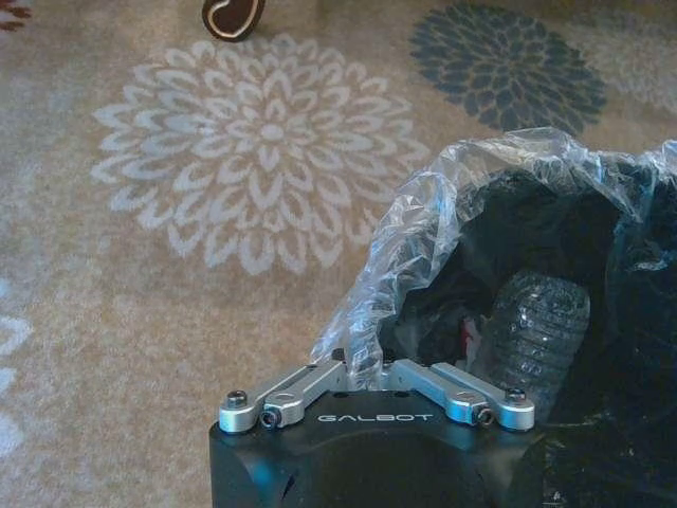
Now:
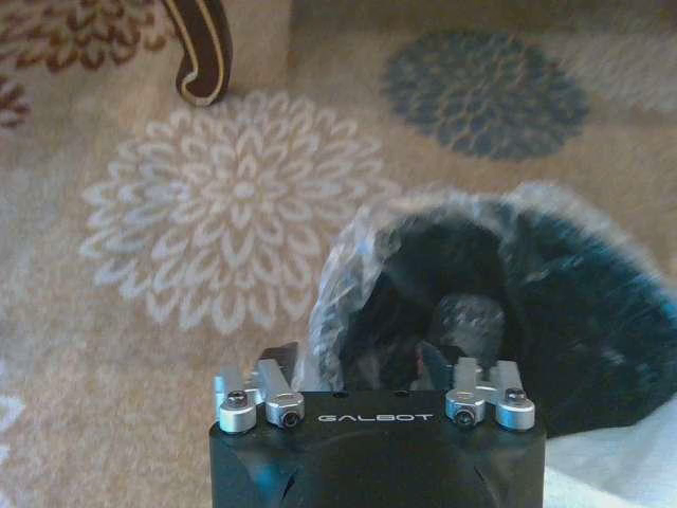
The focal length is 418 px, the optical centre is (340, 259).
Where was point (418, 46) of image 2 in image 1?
[447, 15]
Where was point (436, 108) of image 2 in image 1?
[464, 78]
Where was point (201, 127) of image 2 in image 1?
[226, 62]
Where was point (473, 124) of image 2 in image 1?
[499, 98]
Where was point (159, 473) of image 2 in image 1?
[183, 409]
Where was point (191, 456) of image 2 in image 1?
[218, 394]
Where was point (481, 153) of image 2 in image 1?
[507, 128]
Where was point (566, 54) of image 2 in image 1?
[586, 45]
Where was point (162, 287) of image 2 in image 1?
[185, 220]
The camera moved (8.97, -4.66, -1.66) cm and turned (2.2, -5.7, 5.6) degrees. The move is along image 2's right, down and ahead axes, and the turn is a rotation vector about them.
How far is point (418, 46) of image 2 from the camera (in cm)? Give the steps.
In image 1: (447, 15)
Lens distortion: small
Without the rotation = (447, 15) rotated by (-2.2, 5.7, -5.6) degrees = (466, 18)
Parallax in x = 466 - 418 = 48 px
Pixels from centre = 466 - 340 = 126 px
Depth = (focal length × move right - pixels from centre × move ahead) / parallax = (418 × 8.97 - 126 × (-1.66)) / 48 = (3749.46 - (-209.16)) / 48 = 3958.62 / 48 = 82.5 cm
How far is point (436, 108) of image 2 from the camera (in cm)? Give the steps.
In image 1: (464, 78)
Lens distortion: small
Without the rotation = (464, 78) rotated by (-2.2, 5.7, -5.6) degrees = (490, 78)
Parallax in x = 490 - 436 = 54 px
Pixels from centre = 490 - 340 = 150 px
Depth = (focal length × move right - pixels from centre × move ahead) / parallax = (418 × 8.97 - 150 × (-1.66)) / 54 = (3749.46 - (-249)) / 54 = 3998.46 / 54 = 74.0 cm
